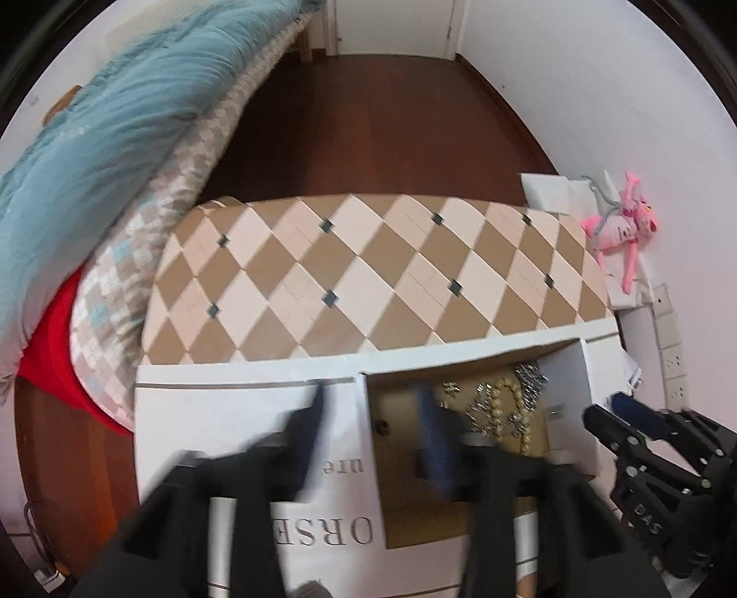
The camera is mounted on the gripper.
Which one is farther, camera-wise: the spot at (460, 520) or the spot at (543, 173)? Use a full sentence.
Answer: Comparing how far the spot at (460, 520) and the spot at (543, 173) are from the camera, the farther is the spot at (543, 173).
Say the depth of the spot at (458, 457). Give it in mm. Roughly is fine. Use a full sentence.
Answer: The spot at (458, 457) is at a depth of 81mm.
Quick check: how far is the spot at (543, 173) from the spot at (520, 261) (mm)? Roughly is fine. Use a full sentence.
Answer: Taking depth into account, the spot at (543, 173) and the spot at (520, 261) are 1059mm apart.
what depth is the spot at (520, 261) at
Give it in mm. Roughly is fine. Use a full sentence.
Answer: In this image, the depth of the spot at (520, 261) is roughly 284mm.
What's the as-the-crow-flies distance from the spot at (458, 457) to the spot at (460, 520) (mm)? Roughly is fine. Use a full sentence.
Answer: The vector from the spot at (458, 457) to the spot at (460, 520) has a length of 137mm.
